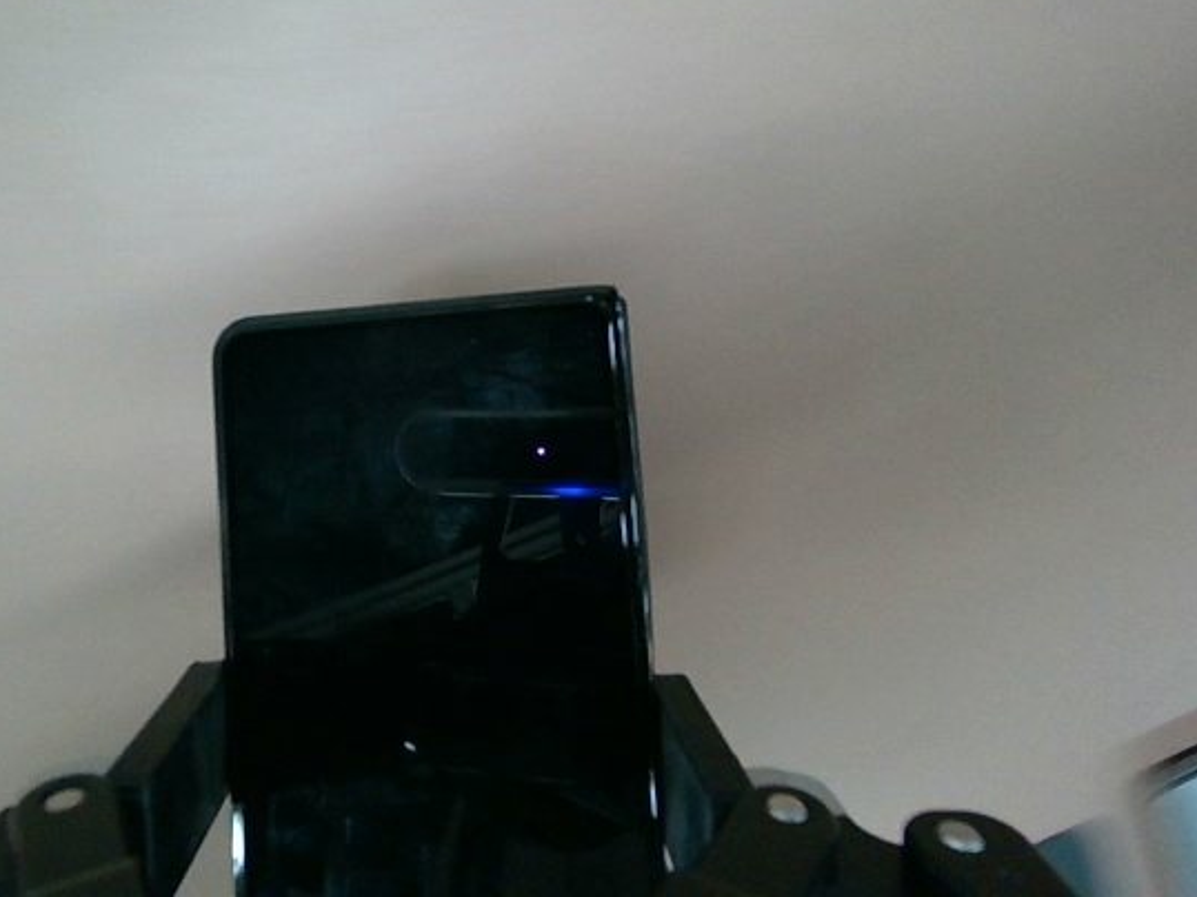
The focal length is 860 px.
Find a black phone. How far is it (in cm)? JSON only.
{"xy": [440, 709], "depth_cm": 14.1}
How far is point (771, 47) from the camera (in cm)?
26.5
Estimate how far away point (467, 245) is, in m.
0.269
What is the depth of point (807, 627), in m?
0.313
